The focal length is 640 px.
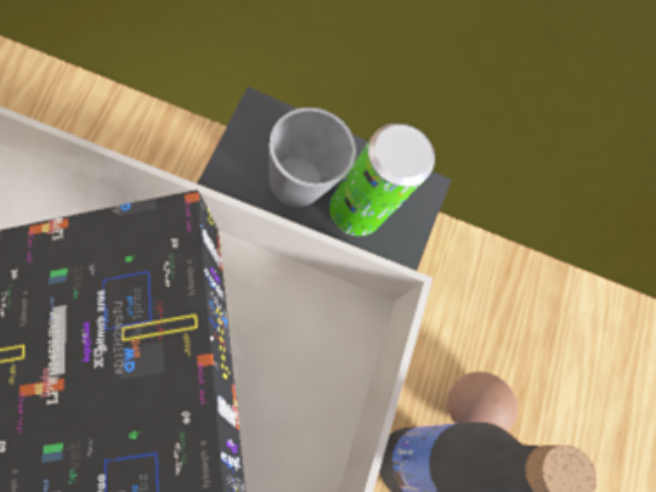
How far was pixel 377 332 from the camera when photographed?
23.45 inches

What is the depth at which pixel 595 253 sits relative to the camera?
173.6 centimetres

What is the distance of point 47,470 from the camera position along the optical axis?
350 millimetres

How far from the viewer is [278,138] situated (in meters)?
0.571

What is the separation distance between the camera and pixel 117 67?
1.573 m

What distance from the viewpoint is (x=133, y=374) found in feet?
1.218

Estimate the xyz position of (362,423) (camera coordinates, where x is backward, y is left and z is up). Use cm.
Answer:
(-55.6, -2.7, -15.1)

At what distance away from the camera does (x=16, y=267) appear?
0.409 metres

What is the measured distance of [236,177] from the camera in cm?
61.1

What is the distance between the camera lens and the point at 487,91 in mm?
1814
